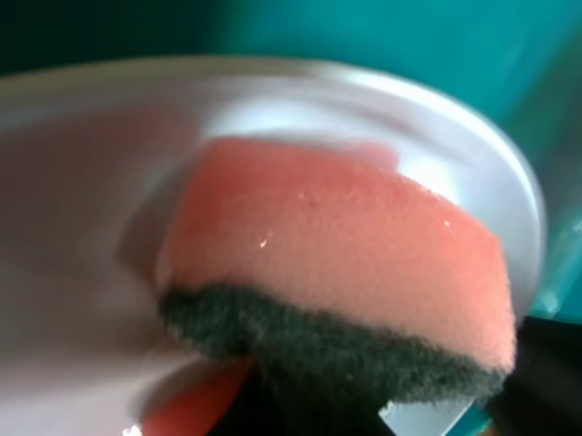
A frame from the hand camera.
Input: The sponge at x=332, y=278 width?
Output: Approximately 4.9 cm.
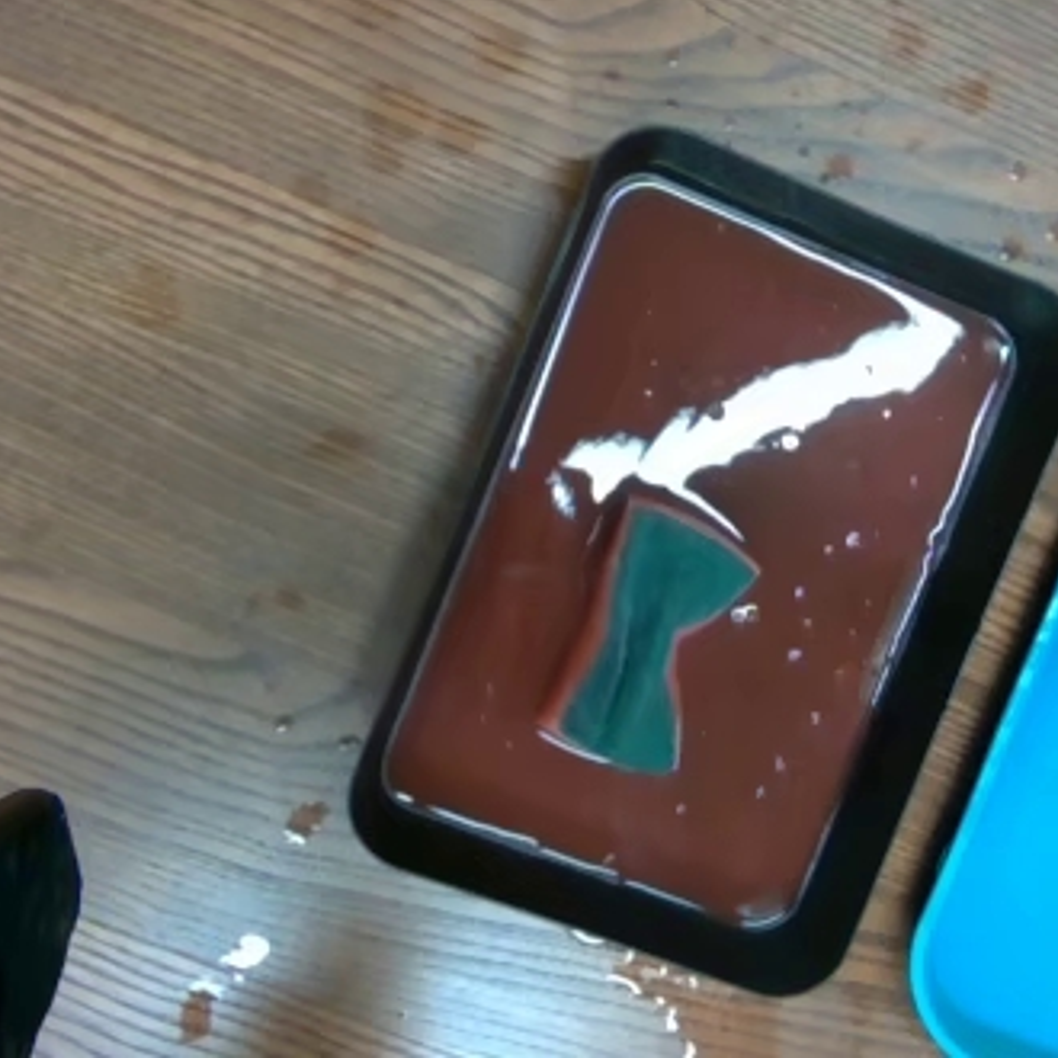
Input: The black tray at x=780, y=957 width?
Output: Approximately 19.3 cm.
